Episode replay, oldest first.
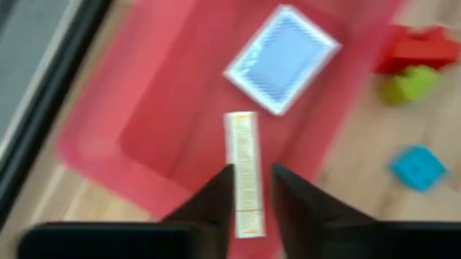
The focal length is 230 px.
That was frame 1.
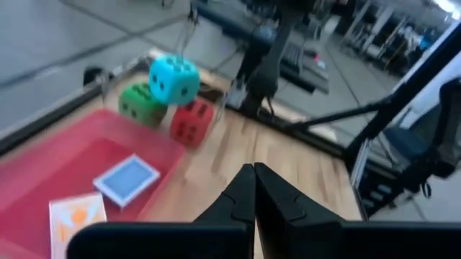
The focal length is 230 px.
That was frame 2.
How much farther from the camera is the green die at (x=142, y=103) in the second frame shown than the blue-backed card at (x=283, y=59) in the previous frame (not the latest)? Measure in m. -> 0.265 m.
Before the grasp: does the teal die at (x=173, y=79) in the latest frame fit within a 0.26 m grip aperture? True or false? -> True.
